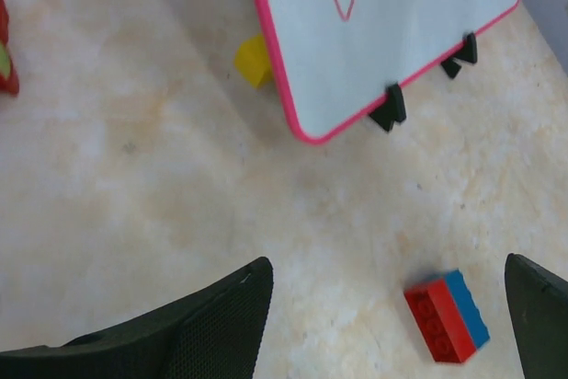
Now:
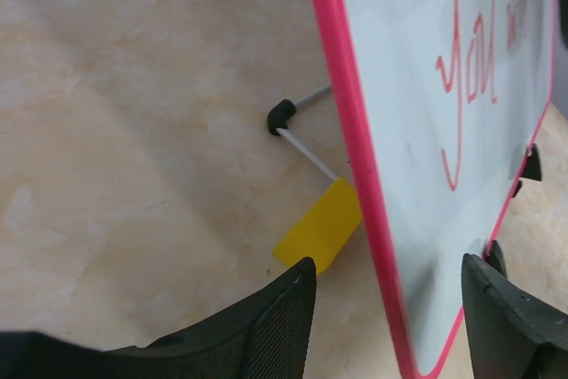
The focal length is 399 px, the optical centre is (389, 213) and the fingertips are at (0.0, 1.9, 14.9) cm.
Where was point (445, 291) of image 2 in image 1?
[339, 99]
